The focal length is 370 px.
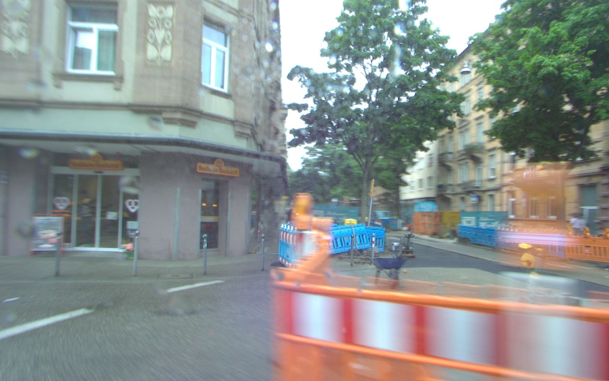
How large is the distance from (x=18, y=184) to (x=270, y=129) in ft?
51.5

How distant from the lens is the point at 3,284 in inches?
277

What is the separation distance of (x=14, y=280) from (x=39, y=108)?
541cm

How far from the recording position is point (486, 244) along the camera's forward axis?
2096 cm

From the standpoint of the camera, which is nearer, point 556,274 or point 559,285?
point 559,285

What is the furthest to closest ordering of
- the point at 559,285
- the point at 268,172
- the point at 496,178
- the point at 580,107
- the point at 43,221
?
the point at 496,178
the point at 580,107
the point at 268,172
the point at 43,221
the point at 559,285

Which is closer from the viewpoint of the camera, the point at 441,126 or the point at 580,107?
the point at 441,126

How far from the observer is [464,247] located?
848 inches

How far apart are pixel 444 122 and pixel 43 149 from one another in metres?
14.9

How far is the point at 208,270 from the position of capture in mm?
9364

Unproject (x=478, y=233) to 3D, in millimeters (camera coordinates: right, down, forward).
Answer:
(10300, 2472, 21787)

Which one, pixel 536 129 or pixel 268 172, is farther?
pixel 536 129

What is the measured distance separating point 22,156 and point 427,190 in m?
46.6

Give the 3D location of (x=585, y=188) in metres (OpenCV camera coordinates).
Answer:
(17.76, -0.10, 23.29)

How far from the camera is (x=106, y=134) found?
35.0 ft

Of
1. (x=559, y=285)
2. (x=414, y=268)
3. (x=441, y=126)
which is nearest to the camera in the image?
(x=559, y=285)

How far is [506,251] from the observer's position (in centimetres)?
1894

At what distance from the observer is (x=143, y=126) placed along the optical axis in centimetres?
1074

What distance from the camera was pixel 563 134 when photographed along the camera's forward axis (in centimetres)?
1730

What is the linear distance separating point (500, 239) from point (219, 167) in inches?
635

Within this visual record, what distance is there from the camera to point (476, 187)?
120ft

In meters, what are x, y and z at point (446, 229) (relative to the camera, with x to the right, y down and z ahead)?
(11.15, 2.96, 28.85)

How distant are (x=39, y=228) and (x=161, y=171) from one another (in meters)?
3.49
